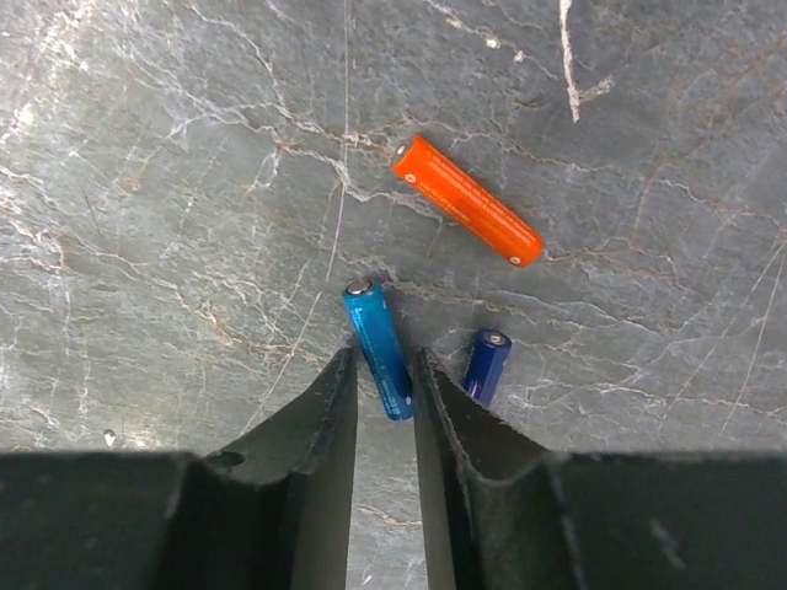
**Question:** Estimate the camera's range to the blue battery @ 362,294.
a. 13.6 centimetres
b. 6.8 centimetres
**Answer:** a

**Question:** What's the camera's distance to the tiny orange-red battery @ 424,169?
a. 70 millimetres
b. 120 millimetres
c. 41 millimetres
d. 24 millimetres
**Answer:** b

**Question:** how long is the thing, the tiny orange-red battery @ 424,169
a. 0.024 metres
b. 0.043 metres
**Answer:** b

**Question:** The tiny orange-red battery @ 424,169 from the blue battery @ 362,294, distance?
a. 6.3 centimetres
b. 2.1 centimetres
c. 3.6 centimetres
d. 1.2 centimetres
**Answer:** c

